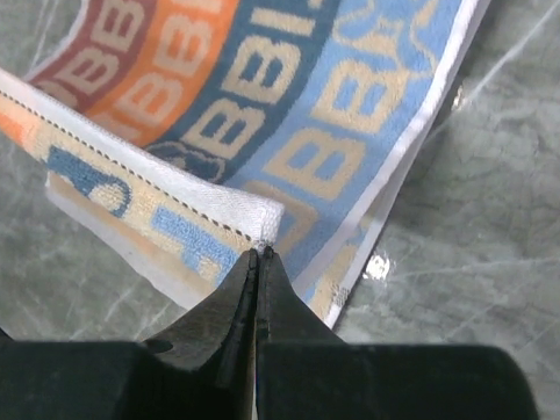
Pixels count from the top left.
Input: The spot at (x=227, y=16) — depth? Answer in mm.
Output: Seen from the camera, the spot at (x=227, y=16) lies at a depth of 259 mm.
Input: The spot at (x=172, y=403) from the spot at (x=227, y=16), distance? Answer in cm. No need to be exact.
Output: The 3D distance between the spot at (x=172, y=403) and the spot at (x=227, y=16) comes to 25 cm.
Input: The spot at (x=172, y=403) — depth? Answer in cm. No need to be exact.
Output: From where the picture was taken, the spot at (x=172, y=403) is about 4 cm away.
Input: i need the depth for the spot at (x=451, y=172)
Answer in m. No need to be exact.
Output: The spot at (x=451, y=172) appears at a camera distance of 0.21 m.
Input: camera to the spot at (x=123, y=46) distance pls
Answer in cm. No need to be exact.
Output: The spot at (x=123, y=46) sits 30 cm from the camera.
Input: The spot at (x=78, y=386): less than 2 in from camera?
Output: Yes
